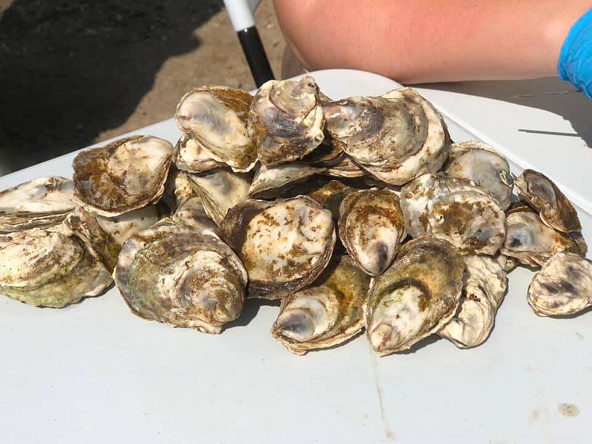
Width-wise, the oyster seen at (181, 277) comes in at 62 millimeters.
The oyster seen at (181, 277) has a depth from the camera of 564 millimeters.
